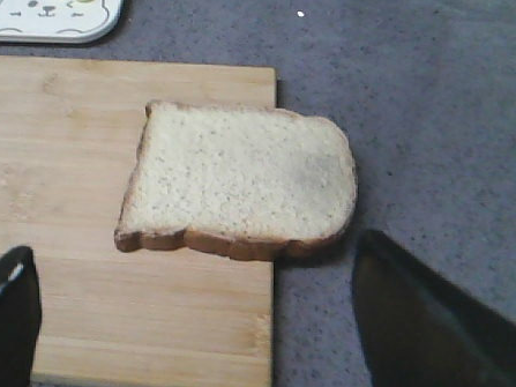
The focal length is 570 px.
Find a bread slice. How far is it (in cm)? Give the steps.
Location: (234, 181)
Endpoints: (132, 176), (355, 190)
Size in the image = √((355 - 132)² + (190 - 176)²) = 223 px
True size ≈ 13.5 cm
Depth = focal length × true size / size in the image = 570 × 13.5 / 223 = 34.5 cm
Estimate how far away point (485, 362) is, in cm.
6.9
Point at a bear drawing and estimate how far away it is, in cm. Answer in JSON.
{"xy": [27, 8], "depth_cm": 53.1}
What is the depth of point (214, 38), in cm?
49.3
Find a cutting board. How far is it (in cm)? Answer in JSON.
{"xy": [12, 150], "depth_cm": 39.3}
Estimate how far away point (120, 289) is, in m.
0.319
